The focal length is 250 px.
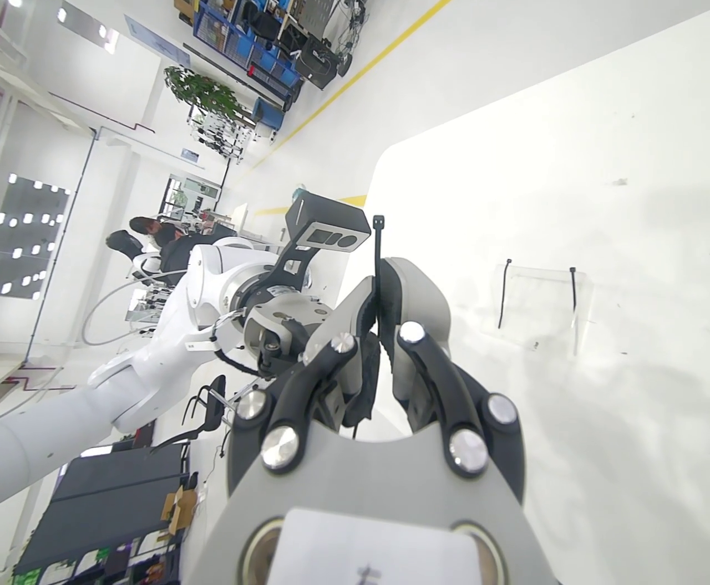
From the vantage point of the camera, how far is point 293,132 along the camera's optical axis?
4.025 metres

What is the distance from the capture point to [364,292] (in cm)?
11.6

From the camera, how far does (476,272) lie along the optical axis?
1.259 ft

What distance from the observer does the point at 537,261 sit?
0.322 metres

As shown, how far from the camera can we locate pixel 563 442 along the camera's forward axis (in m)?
0.261

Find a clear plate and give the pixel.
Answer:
(546, 328)

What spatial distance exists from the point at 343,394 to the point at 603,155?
398 mm

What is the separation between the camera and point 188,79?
3.961 metres

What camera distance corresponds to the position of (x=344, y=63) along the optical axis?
2910 millimetres

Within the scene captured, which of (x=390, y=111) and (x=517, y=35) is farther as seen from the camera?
(x=390, y=111)

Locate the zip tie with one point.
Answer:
(378, 245)

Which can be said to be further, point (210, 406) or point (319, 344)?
point (210, 406)

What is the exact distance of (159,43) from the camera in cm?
367.7

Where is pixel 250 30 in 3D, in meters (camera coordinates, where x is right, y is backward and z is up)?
(-1.792, -3.522, 3.461)

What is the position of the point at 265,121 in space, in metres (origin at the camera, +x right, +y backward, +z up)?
(-2.043, -4.565, 2.828)

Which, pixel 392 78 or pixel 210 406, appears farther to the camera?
pixel 210 406

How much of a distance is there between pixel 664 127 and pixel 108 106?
7814mm

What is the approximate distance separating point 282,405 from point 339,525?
31 millimetres

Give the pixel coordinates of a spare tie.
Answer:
(503, 291)

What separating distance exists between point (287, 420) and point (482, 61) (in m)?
1.899
